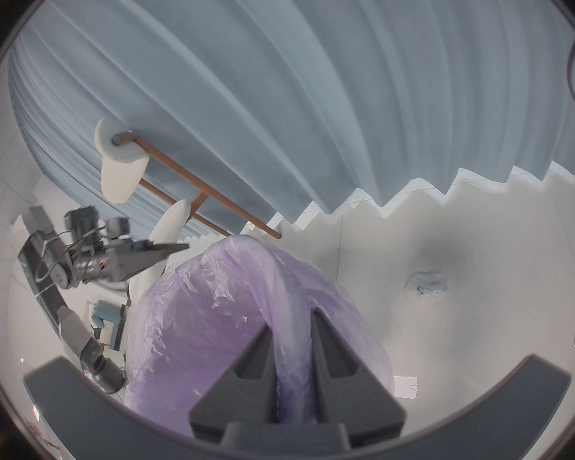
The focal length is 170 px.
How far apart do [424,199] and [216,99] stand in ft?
2.348

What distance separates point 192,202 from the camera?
54.3cm

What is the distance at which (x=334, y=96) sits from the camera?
0.273 meters

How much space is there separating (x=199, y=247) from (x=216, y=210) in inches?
22.89

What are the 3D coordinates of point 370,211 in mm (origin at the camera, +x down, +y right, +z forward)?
(-66, 302, 573)

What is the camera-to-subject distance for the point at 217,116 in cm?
41.6

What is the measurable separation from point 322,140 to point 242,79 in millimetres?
267

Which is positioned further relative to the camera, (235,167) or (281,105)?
(235,167)

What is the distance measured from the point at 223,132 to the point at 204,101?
4.25 inches

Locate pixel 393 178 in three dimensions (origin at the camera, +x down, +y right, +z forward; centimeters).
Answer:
(-15.5, 31.8, 44.5)

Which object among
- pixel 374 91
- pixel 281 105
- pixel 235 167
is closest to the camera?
pixel 374 91

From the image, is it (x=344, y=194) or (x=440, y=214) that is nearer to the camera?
(x=440, y=214)

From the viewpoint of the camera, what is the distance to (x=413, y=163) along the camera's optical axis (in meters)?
0.428

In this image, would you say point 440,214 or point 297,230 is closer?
point 440,214

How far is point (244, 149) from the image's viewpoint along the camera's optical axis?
50.0cm

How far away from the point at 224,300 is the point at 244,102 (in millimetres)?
394

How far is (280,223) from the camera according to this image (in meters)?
0.853

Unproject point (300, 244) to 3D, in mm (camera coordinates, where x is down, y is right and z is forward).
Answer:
(60, 56, 702)

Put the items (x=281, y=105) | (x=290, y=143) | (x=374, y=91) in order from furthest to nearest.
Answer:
(x=290, y=143), (x=281, y=105), (x=374, y=91)

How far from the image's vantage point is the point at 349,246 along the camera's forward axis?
1.857 feet

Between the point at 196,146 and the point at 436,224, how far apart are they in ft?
2.758

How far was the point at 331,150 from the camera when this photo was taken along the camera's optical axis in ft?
1.568

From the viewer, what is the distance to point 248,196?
28.64 inches
